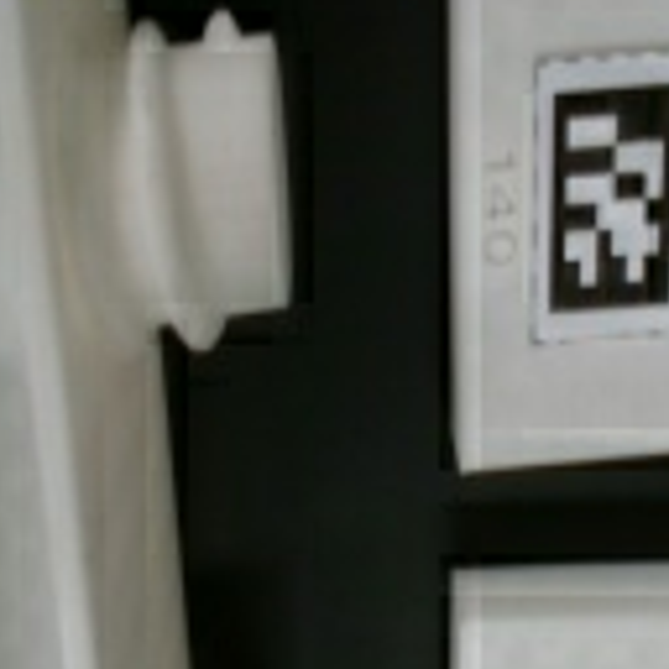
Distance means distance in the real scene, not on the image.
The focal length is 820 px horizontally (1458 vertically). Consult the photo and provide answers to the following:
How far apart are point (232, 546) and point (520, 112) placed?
0.067m

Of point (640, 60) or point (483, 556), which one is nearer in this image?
point (640, 60)

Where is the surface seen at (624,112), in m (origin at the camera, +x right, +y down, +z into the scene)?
(0.045, -0.019, 0.126)

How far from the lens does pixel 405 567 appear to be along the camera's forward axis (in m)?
0.151

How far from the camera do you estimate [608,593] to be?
14.3 cm

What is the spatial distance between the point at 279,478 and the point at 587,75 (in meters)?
0.065

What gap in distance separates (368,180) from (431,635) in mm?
50

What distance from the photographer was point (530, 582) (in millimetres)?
146

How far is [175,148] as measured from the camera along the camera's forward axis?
102mm

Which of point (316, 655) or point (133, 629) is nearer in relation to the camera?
point (133, 629)

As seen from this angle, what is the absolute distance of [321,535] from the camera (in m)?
0.150

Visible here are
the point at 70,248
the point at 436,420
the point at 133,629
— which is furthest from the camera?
the point at 436,420

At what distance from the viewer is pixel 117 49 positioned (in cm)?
13.0

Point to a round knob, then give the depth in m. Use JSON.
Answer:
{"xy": [190, 169], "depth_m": 0.102}

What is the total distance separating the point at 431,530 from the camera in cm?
15.0

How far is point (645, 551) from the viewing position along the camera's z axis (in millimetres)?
148

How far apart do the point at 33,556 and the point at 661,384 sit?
0.109 meters

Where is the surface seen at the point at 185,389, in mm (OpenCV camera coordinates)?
(-26, 5, 146)
